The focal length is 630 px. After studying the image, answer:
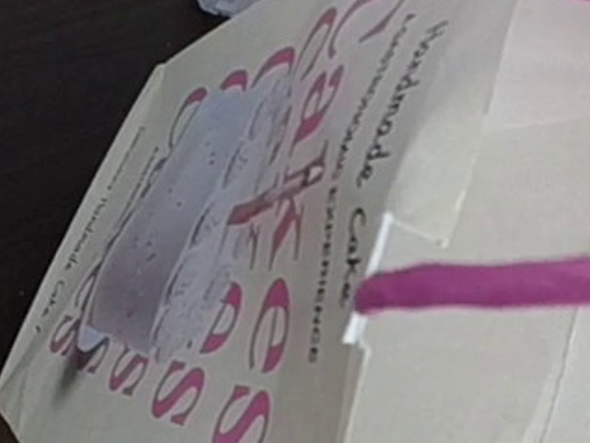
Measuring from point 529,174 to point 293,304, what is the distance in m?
0.122

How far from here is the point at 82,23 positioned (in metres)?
0.429

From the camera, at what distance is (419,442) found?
187 millimetres

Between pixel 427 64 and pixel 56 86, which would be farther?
pixel 56 86

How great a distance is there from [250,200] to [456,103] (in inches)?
2.63

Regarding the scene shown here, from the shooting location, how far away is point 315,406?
0.099 metres

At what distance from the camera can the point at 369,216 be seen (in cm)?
10.5

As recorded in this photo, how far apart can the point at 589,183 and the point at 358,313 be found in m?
0.144

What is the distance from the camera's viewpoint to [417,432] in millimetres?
188

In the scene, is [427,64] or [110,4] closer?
[427,64]

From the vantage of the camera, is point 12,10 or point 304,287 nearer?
point 304,287

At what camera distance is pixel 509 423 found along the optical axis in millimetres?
195

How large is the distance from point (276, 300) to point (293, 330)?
0.012 metres

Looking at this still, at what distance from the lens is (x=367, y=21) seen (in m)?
0.142

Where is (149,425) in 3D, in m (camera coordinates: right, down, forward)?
(-0.037, 0.051, 0.150)

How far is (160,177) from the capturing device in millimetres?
216

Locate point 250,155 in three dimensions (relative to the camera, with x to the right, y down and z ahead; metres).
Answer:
(-0.012, -0.018, 0.168)

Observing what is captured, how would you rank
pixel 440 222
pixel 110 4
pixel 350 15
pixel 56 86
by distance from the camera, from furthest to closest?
1. pixel 110 4
2. pixel 56 86
3. pixel 350 15
4. pixel 440 222

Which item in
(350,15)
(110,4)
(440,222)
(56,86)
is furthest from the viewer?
(110,4)

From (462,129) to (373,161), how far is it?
0.057 feet

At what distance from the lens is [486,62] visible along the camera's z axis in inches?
4.15

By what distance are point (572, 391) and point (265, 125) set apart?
142 mm

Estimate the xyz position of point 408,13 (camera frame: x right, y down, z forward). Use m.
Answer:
(0.024, -0.045, 0.130)
